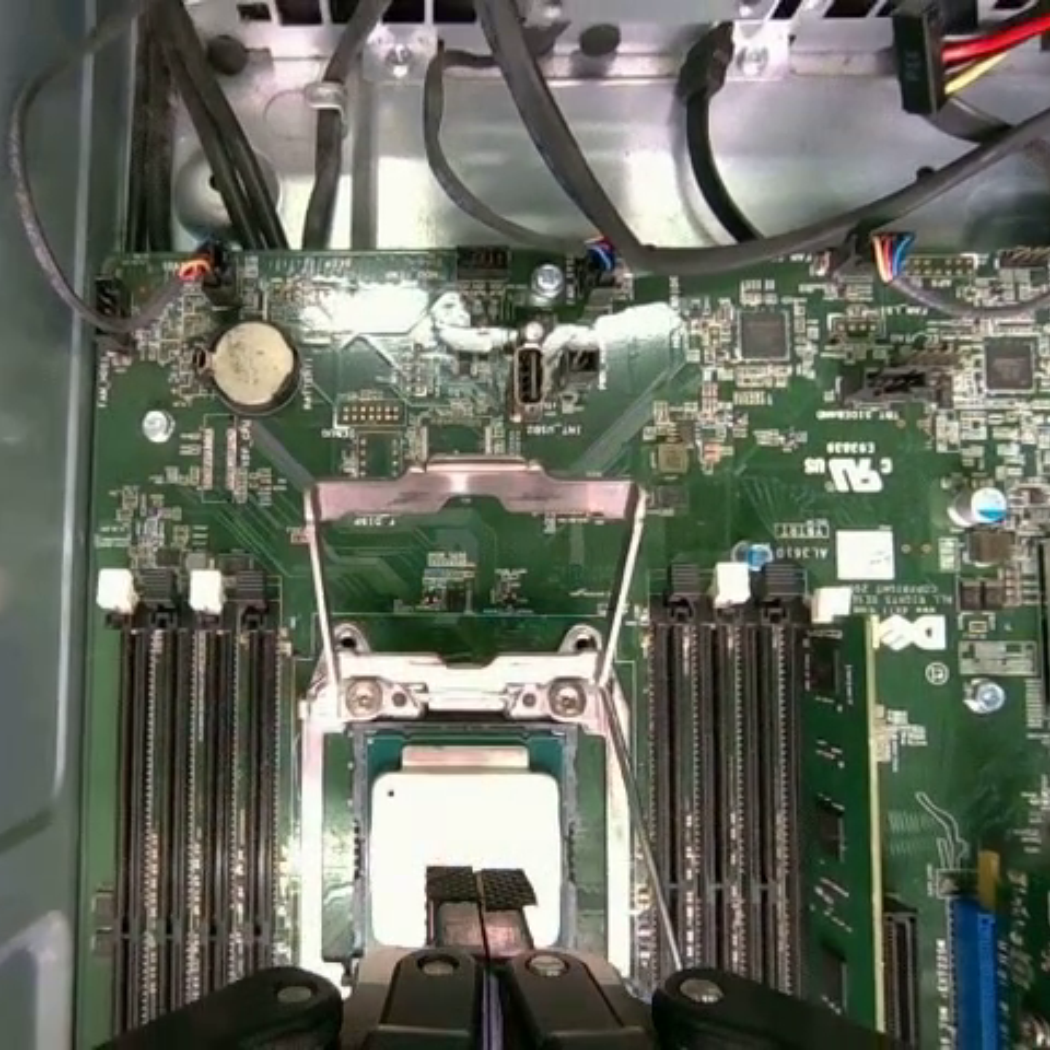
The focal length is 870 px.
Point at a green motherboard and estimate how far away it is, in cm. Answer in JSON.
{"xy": [764, 497], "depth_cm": 20.5}
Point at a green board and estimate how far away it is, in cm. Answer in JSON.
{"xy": [725, 399], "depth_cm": 20.7}
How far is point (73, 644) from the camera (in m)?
0.202
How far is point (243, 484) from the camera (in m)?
0.209
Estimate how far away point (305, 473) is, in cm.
20.8
